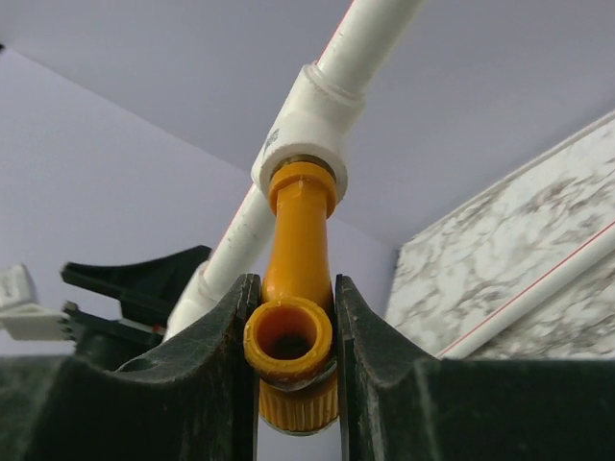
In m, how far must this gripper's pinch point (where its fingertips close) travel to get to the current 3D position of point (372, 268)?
0.837

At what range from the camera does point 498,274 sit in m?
0.612

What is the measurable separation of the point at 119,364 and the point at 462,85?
55.9cm

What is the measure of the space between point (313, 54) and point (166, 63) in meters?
0.282

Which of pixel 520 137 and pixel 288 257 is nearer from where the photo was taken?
pixel 288 257

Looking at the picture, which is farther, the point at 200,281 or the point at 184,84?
the point at 184,84

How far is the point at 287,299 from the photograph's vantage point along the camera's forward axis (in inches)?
4.33

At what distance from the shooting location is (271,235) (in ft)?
0.792

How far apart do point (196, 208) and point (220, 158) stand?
137 millimetres

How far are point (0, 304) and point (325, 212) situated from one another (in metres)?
0.319

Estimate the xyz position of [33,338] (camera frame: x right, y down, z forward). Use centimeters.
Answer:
(-23.9, 9.4, 36.4)

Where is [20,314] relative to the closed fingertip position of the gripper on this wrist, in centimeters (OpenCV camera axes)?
(-23.0, 4.8, 18.9)

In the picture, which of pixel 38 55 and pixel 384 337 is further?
pixel 38 55

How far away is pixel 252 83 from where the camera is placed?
2.363 feet

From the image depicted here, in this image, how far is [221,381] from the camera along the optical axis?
0.245 feet

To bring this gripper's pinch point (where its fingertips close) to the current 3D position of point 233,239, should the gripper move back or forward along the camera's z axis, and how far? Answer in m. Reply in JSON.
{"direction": "forward", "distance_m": 0.094}

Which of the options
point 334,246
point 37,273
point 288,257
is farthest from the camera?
point 334,246

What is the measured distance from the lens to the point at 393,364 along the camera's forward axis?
0.074 meters

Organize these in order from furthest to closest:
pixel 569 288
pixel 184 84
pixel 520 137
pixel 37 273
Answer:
pixel 184 84 > pixel 37 273 > pixel 520 137 > pixel 569 288

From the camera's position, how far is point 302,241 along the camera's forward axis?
13.4cm

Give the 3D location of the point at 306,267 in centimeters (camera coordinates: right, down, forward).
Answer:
(0.0, 1.1, 12.5)

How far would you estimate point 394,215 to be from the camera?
2.966ft

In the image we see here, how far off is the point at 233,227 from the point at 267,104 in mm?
558

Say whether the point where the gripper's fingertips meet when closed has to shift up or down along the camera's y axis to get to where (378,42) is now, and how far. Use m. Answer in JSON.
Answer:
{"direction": "up", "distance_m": 0.096}

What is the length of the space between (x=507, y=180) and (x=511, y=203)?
57 mm

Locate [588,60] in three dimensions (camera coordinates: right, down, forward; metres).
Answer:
(0.355, -0.215, 0.515)

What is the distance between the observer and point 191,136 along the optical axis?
2.929ft
